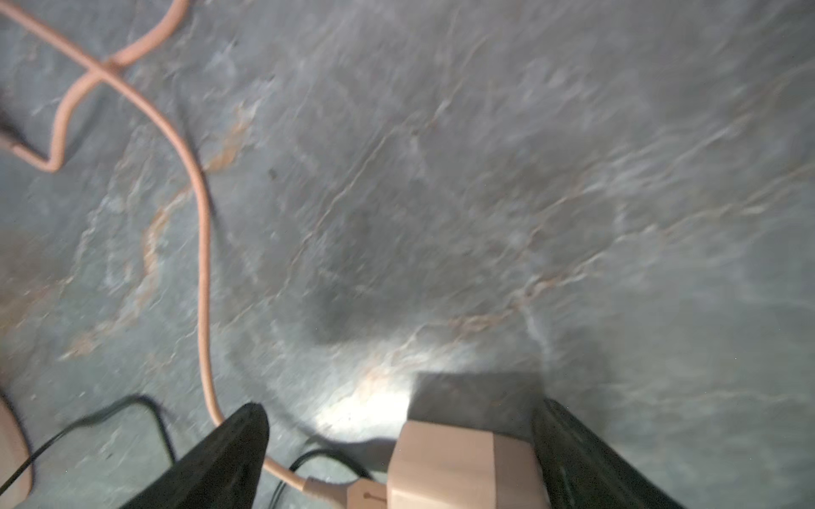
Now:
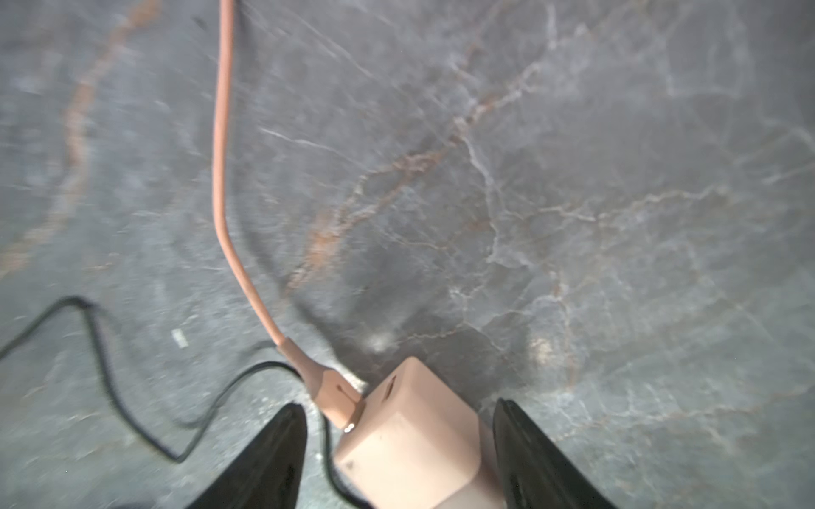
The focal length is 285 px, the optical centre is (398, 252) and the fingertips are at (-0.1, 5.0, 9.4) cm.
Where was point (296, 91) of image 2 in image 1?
[359, 244]
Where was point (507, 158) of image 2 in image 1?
[566, 332]
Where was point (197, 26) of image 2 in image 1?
[270, 177]
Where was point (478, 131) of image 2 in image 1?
[537, 304]
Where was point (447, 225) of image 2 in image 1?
[500, 383]
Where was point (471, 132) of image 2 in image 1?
[530, 304]
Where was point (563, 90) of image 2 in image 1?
[630, 279]
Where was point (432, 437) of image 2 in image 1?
out of view
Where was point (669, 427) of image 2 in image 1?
out of view
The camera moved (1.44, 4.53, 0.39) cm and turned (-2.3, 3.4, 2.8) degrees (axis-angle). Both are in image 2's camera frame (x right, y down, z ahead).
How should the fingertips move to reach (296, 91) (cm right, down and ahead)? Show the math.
Match in image 1: (359, 244)
Lens distortion: small
Corrected for the turn = (359, 244) rotated by (2.3, -3.4, -2.8) degrees = (341, 235)
Disparity in y = 235 - 91 = 144 px
Pixels from centre = 235 - 252 = -17 px
Depth = (focal length * move down - pixels from centre * move ahead) / disparity = (285 * 4.53 - (-17) * 0.39) / 144 = (1291.05 - (-6.63)) / 144 = 1297.68 / 144 = 9.0 cm
Right of the camera ≈ -3.2 cm
Down from the camera ≈ -4.8 cm
Offset = (right, down, depth) - fingertips = (-3.2, -4.8, 9.0) - (-0.1, 5.0, 9.4) = (-3.1, -9.8, -0.4) cm
Would the fingertips close on that exact spot? no
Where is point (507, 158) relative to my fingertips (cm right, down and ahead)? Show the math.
Match in image 1: (566, 332)
Lens distortion: small
Corrected for the turn = (566, 332) rotated by (2.3, -3.4, -2.8) degrees = (546, 310)
Disparity in y = 310 - 158 = 152 px
Pixels from centre = 310 - 252 = 58 px
Depth = (focal length * move down - pixels from centre * move ahead) / disparity = (285 * 4.53 - 58 * 0.39) / 152 = (1291.05 - 22.62) / 152 = 1268.43 / 152 = 8.3 cm
Right of the camera ≈ 3.2 cm
Down from the camera ≈ -2.6 cm
Offset = (right, down, depth) - fingertips = (3.2, -2.6, 8.3) - (-0.1, 5.0, 9.4) = (3.3, -7.6, -1.1) cm
Would the fingertips close on that exact spot? no
